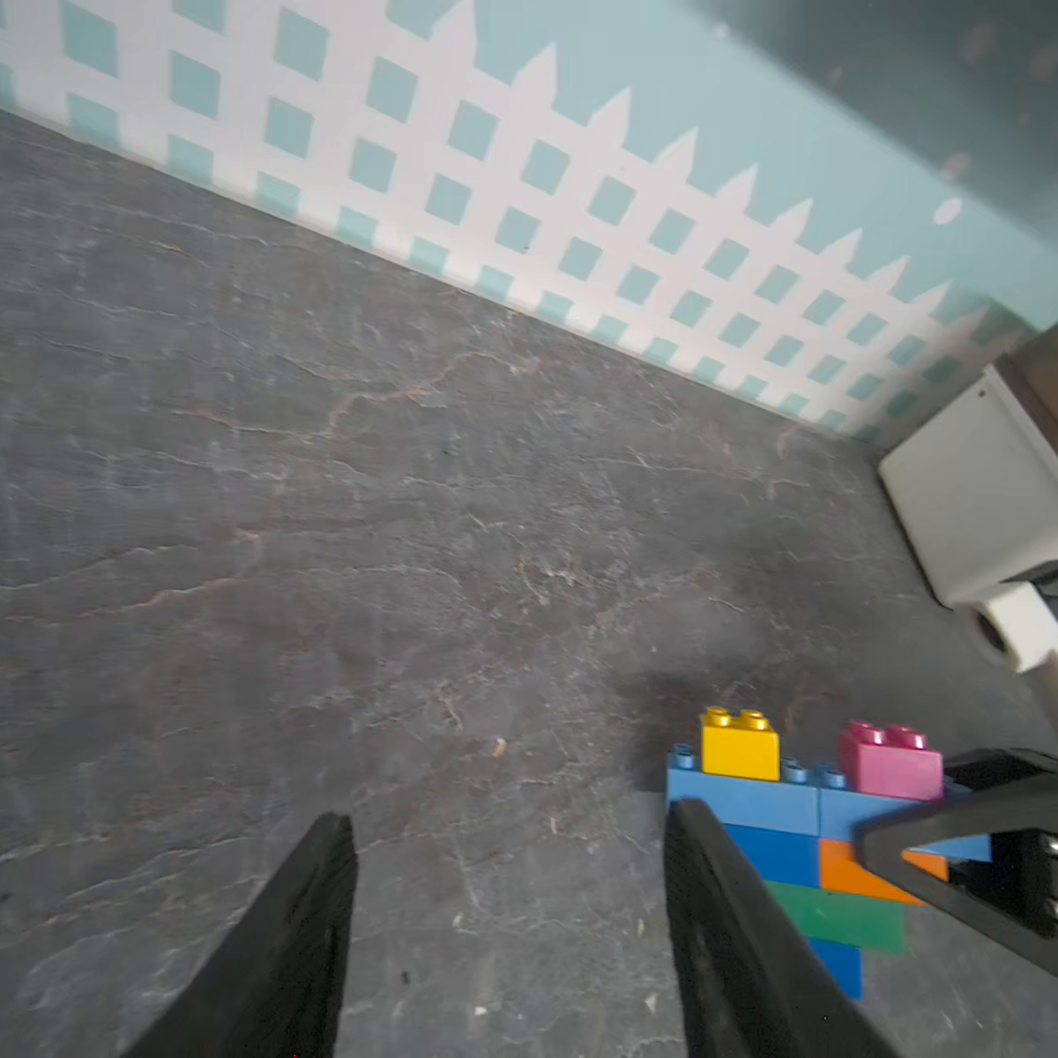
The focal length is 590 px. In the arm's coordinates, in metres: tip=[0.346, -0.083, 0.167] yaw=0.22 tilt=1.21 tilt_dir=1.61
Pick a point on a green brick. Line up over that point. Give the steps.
Green brick: at (856, 920)
Where the gripper would land: (307, 956)
Gap right in the image ≈ 0.215 m
Gap up in the image ≈ 0.017 m
Image right, in the arm's axes = (cos(yaw), sin(yaw)) = (cos(0.22), sin(0.22)) = (0.976, 0.218)
Image up, in the arm's axes = (-sin(yaw), cos(yaw)) = (-0.218, 0.976)
Move = gap right * image right + gap up * image up = 0.215 * (0.976, 0.218) + 0.017 * (-0.218, 0.976) = (0.206, 0.063) m
Target = tip + move = (0.346, -0.083) + (0.206, 0.063) = (0.552, -0.020) m
Distance to move = sqrt(0.206^2 + 0.063^2) = 0.215 m
Lined up to begin with (within 0.02 m)? 0.215 >= 0.02, so no
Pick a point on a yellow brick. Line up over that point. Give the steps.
Yellow brick: at (738, 740)
Where the gripper would land: (307, 956)
Gap right in the image ≈ 0.161 m
Gap up in the image ≈ 0.076 m
Image right, in the arm's axes = (cos(yaw), sin(yaw)) = (cos(0.22), sin(0.22)) = (0.976, 0.218)
Image up, in the arm's axes = (-sin(yaw), cos(yaw)) = (-0.218, 0.976)
Move = gap right * image right + gap up * image up = 0.161 * (0.976, 0.218) + 0.076 * (-0.218, 0.976) = (0.141, 0.109) m
Target = tip + move = (0.346, -0.083) + (0.141, 0.109) = (0.487, 0.026) m
Distance to move = sqrt(0.141^2 + 0.109^2) = 0.178 m
Lined up to begin with (within 0.02 m)? 0.178 >= 0.02, so no
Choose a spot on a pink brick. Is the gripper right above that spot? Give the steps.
Pink brick: at (891, 765)
Where the gripper would land: (307, 956)
Gap right in the image ≈ 0.214 m
Gap up in the image ≈ 0.063 m
Image right, in the arm's axes = (cos(yaw), sin(yaw)) = (cos(0.22), sin(0.22)) = (0.976, 0.218)
Image up, in the arm's axes = (-sin(yaw), cos(yaw)) = (-0.218, 0.976)
Move = gap right * image right + gap up * image up = 0.214 * (0.976, 0.218) + 0.063 * (-0.218, 0.976) = (0.195, 0.108) m
Target = tip + move = (0.346, -0.083) + (0.195, 0.108) = (0.541, 0.025) m
Distance to move = sqrt(0.195^2 + 0.108^2) = 0.223 m
Lined up (within 0.02 m)? 0.223 >= 0.02, so no
